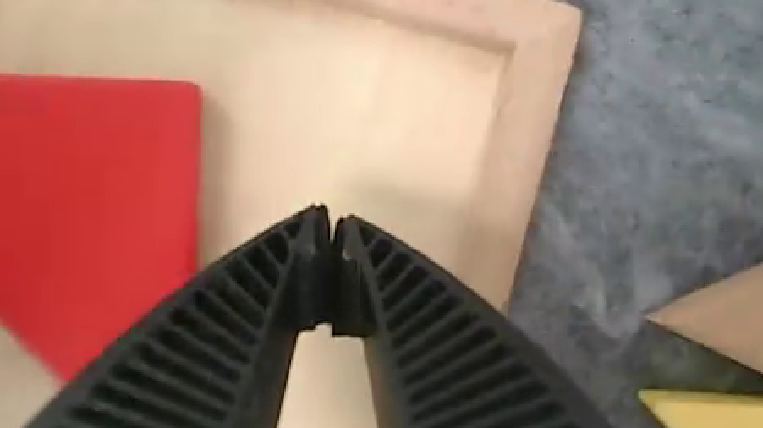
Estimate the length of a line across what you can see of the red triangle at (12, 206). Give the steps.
Physical size ≈ 4.2 cm
Edges: (10, 332), (16, 75)
Size in the image = √((16 − 10)² + (332 − 75)²) = 257 px
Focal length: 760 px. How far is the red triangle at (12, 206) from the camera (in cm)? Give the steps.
Depth = focal length × physical size ÷ size in the image = 760 × 4.2 ÷ 257 = 12.4 cm
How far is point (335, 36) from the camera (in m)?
0.139
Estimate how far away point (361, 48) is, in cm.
13.8
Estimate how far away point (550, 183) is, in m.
0.137
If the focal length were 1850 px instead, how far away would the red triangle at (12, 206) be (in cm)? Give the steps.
Depth = focal length × physical size ÷ size in the image = 1850 × 4.2 ÷ 257 = 30.2 cm
